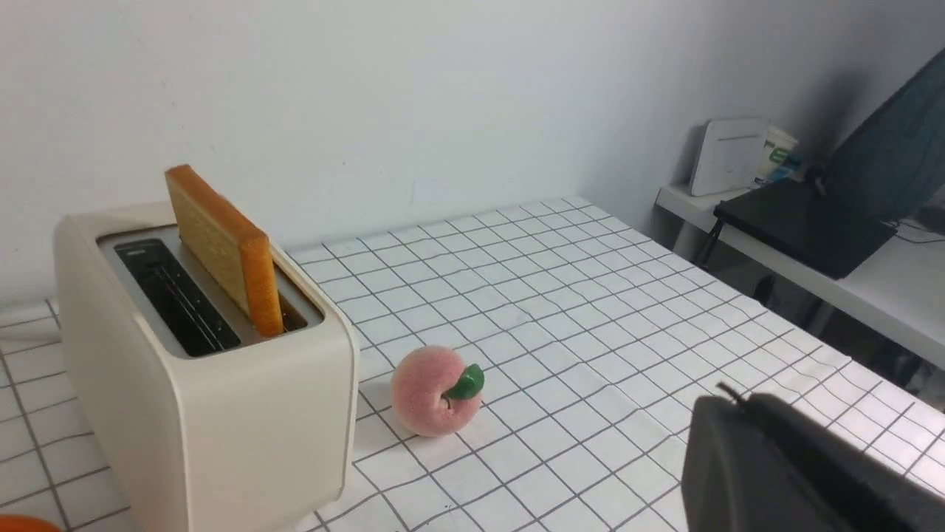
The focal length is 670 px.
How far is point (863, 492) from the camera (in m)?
0.088
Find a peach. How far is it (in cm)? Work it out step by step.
Pixel: (434, 385)
Endpoints: (396, 368), (473, 415)
Size in pixels = √((473 - 396)² + (415 - 368)²) = 90 px
Real size ≈ 7.6 cm
Depth = focal length · real size / size in pixels = 670 · 7.6 / 90 = 56.6 cm
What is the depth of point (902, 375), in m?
1.002
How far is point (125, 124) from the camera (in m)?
0.602
